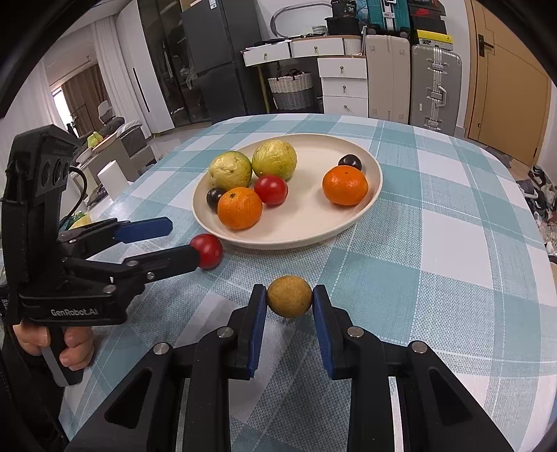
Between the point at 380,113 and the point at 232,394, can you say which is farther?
the point at 380,113

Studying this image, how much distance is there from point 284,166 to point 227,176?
6.0 centimetres

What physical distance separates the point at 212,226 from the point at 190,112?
2.799 meters

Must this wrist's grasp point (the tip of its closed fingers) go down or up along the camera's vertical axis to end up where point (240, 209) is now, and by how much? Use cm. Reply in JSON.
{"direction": "up", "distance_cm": 6.2}

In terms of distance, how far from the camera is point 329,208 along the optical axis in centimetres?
20.1

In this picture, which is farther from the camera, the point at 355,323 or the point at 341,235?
the point at 341,235

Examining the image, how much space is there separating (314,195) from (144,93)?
3.534 m

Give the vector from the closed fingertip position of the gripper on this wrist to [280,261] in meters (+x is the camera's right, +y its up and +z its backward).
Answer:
(-0.008, 0.019, -0.043)

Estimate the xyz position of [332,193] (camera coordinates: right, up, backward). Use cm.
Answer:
(3.9, 4.2, -18.5)

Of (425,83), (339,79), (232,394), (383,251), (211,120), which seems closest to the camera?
(232,394)

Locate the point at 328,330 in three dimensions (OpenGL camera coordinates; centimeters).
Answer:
(1.6, -3.7, -8.1)

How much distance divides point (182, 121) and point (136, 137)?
1385mm

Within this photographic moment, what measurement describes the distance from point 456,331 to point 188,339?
0.647 ft

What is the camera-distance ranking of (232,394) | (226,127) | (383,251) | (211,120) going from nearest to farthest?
(232,394) → (383,251) → (226,127) → (211,120)

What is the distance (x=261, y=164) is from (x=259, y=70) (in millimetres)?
1916

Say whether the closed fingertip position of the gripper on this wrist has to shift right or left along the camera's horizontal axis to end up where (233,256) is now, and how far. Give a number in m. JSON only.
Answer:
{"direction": "left", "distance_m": 0.050}

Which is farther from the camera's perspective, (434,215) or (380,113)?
(380,113)

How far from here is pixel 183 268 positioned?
0.136 m

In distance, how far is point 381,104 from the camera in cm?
121.0

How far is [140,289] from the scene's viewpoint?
0.107m

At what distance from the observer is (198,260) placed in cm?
15.0

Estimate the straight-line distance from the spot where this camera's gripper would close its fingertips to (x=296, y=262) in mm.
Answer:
45

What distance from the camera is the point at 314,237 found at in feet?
0.492

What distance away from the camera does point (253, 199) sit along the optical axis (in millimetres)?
183

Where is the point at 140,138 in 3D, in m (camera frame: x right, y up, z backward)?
(-1.193, 0.815, -1.267)

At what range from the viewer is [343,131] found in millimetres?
336

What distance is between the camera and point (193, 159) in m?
0.352
